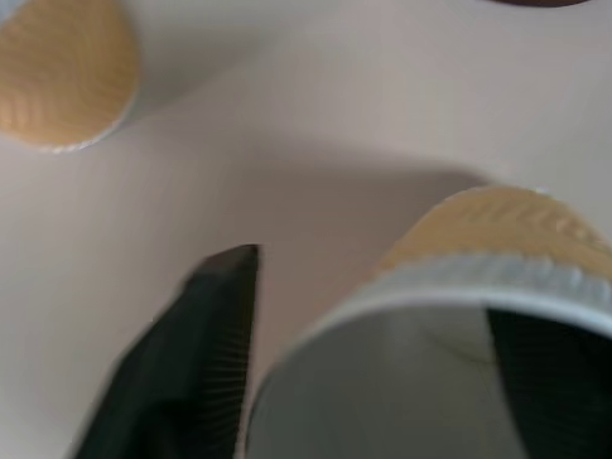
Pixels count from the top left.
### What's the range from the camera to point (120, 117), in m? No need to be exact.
Around 0.17 metres.

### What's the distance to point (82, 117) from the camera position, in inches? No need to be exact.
Approximately 6 inches.

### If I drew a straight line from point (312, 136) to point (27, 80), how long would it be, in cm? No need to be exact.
Straight line: 9 centimetres.

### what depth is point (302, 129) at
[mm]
It's about 174 millimetres away.

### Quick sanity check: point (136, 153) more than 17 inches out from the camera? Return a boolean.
False

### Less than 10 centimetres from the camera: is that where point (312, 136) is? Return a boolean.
False

